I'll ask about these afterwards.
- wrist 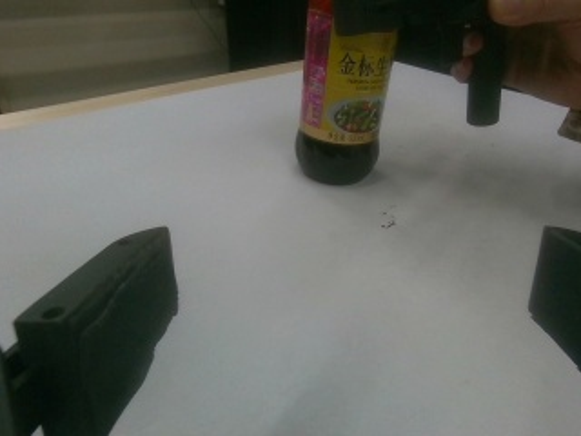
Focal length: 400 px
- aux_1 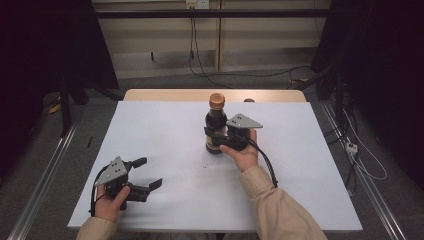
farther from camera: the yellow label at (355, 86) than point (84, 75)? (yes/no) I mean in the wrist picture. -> no
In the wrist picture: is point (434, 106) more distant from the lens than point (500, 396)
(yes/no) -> yes
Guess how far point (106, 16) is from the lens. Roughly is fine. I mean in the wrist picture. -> 141 cm
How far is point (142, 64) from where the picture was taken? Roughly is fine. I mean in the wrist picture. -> 158 cm
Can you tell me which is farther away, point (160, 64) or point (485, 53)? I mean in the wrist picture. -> point (160, 64)
